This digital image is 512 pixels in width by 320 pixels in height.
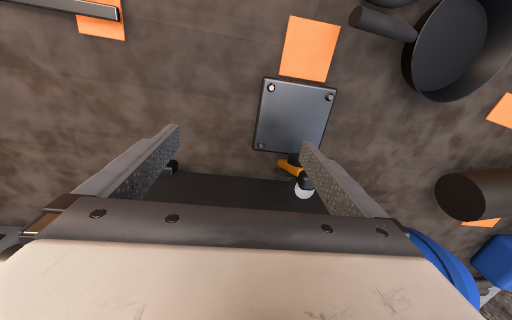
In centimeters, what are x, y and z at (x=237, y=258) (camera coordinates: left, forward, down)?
(0.6, 5.8, 2.9)

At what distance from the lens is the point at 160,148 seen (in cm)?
14.8

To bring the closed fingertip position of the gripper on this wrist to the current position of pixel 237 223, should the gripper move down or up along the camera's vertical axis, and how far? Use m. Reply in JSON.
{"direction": "down", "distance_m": 0.041}

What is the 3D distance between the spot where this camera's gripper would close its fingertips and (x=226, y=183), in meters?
0.160

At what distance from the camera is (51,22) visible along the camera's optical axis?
268mm

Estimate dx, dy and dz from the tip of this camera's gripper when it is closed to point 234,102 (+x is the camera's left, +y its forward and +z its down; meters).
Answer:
(0.023, 0.126, -0.081)

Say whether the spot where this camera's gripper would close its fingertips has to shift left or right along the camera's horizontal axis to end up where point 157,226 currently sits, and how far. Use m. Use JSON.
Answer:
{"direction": "left", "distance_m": 0.019}

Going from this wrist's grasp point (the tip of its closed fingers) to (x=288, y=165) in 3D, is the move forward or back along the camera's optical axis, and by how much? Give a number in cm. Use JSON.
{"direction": "forward", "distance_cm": 9.3}

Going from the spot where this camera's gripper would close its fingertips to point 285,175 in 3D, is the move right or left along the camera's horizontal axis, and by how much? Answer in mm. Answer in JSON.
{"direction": "right", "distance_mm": 61}

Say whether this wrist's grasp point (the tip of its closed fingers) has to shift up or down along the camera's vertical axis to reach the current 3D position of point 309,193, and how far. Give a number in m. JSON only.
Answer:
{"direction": "down", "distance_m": 0.063}

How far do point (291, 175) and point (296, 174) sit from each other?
0.153 feet

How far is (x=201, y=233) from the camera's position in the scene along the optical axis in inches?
2.55

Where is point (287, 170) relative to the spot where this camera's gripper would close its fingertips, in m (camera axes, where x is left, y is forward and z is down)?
(-0.063, 0.096, 0.034)

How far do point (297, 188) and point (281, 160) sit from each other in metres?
0.100

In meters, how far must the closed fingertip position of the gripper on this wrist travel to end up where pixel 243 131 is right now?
0.155

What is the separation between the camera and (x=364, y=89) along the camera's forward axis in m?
0.339

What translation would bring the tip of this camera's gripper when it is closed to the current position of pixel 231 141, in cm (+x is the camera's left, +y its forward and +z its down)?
(3.2, 15.7, -1.7)

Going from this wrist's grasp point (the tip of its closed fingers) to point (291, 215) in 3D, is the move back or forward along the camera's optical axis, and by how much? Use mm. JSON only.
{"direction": "back", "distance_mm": 127}

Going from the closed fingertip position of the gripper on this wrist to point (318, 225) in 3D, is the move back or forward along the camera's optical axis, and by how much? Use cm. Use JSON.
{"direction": "back", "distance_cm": 13.0}
